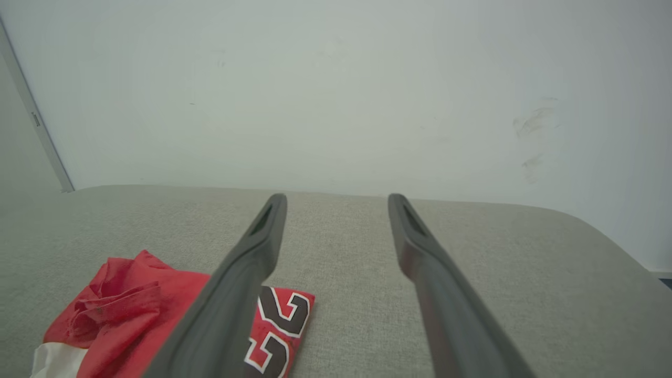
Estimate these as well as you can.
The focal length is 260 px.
Q1. What's the range from the camera to the spot at pixel 546,30? A rough figure will do. Spell it out.
A1. four hundred eighty-five millimetres

Q2. The spot at pixel 402,163 and the spot at pixel 450,75: which is further from the camera?
A2. the spot at pixel 402,163

Q3. Distance of the spot at pixel 127,124 from the lens? A rough figure will do. Spell it out.
A3. seven hundred sixty-two millimetres

Q4. Find the depth of the spot at pixel 93,59. A rough figure will do. Spell it out.
A4. six hundred ninety-eight millimetres

